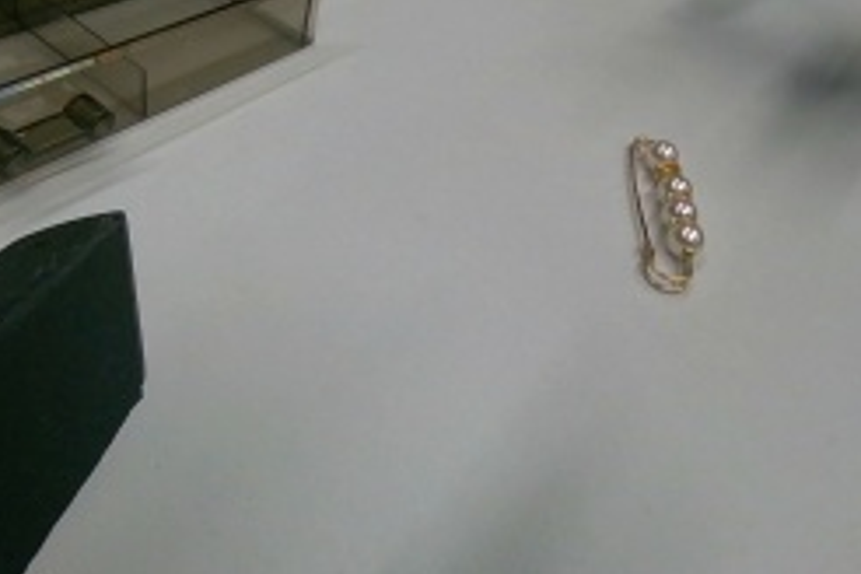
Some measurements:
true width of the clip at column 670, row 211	0.7 inches.
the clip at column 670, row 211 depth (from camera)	9.8 inches.
